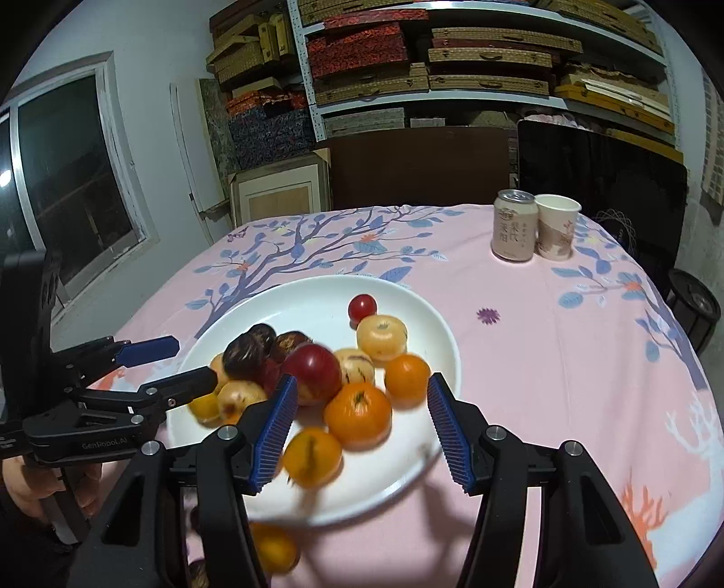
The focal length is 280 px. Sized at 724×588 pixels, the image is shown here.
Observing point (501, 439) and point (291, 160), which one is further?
point (291, 160)

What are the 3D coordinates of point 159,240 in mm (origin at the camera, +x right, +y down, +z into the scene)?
(-1044, -345, 1110)

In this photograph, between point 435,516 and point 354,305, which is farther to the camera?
point 354,305

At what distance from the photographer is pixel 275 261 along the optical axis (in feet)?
1.474

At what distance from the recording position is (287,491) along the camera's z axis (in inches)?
6.19

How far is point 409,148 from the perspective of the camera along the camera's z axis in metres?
1.080

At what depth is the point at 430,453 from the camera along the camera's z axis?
144mm

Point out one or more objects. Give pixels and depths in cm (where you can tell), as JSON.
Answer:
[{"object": "yellow-orange fruit", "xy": [271, 547]}, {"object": "small cherry tomato", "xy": [362, 306], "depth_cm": 27.1}]

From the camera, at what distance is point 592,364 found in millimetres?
191

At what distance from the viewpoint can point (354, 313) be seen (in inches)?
10.72

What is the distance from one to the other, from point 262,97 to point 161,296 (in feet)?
4.812

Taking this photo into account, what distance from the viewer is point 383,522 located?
0.141 m

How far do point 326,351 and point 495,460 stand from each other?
0.128m

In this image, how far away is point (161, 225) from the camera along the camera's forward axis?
1.101 metres

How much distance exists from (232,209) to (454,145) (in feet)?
4.067

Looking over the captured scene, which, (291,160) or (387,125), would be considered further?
(291,160)

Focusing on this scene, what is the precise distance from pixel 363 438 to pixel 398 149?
123.4 cm

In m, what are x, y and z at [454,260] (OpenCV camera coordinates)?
(0.126, -0.067, 0.373)
